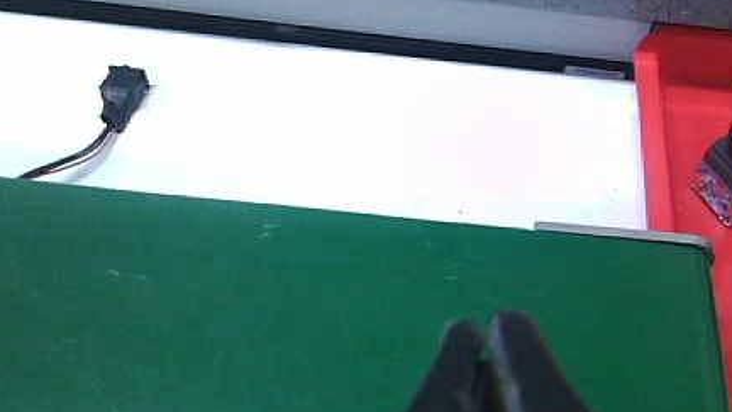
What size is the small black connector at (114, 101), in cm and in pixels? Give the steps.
Physical size ~ 3.6 cm
Endpoints: (103, 121), (135, 68)
Apparent size = sqrt((135 - 103)**2 + (121 - 68)**2) = 62 px
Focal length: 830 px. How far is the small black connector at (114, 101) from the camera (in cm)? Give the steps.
Distance from the camera = focal length * physical size / apparent size = 830 * 3.6 / 62 = 48.2 cm
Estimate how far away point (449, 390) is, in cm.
9.1
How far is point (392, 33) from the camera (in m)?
0.532
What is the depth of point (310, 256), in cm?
34.4
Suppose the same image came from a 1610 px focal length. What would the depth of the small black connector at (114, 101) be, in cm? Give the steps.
Distance from the camera = focal length * physical size / apparent size = 1610 * 3.6 / 62 = 93.5 cm
